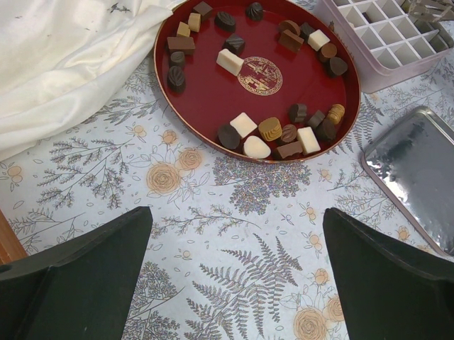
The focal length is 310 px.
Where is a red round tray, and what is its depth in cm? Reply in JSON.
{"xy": [214, 99], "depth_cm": 41.4}
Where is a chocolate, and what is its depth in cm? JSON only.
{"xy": [176, 79], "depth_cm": 39.6}
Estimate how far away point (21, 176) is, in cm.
32.5
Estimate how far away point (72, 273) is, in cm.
8.0
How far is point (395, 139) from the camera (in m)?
0.465
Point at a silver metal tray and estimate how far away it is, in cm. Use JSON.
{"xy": [444, 188], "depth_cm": 45.1}
